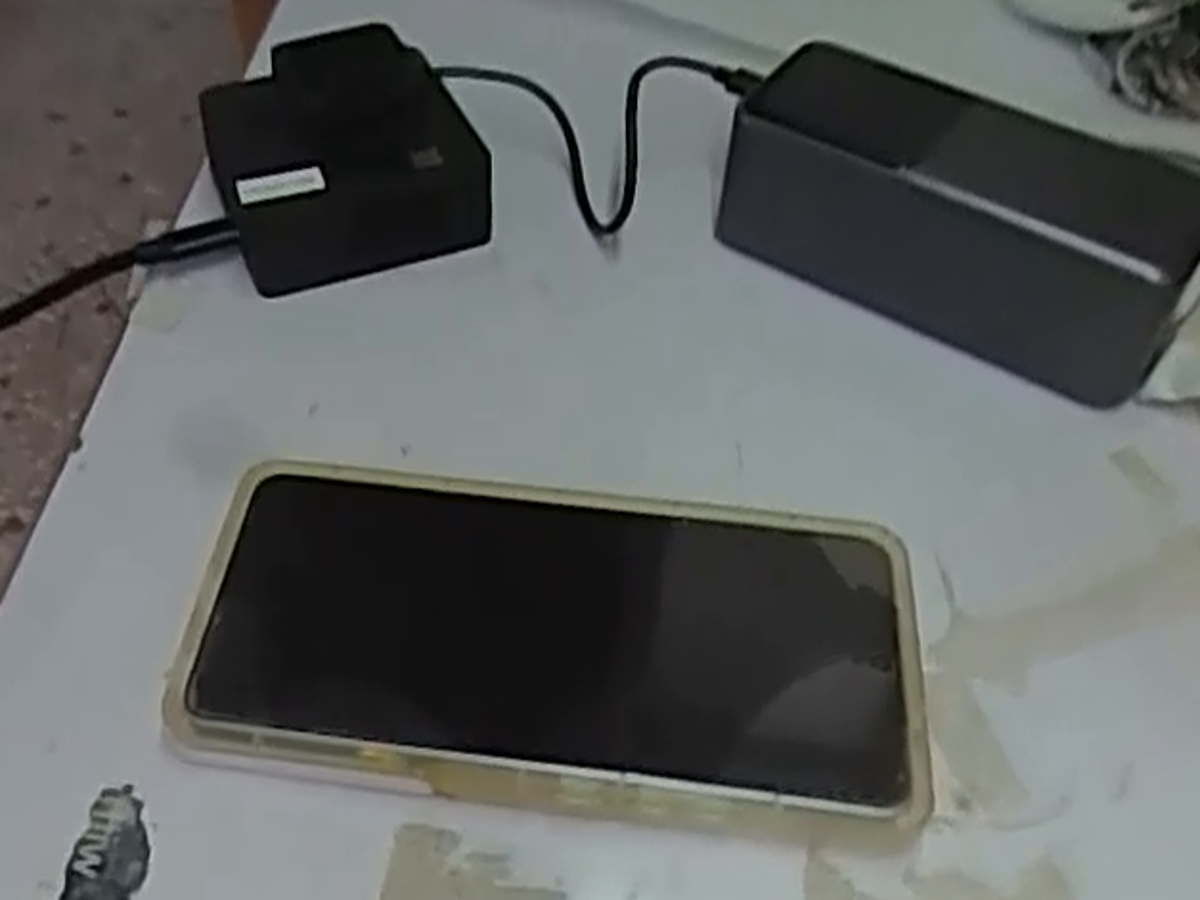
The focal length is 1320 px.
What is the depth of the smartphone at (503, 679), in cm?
31.1
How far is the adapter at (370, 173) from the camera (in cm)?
42.3
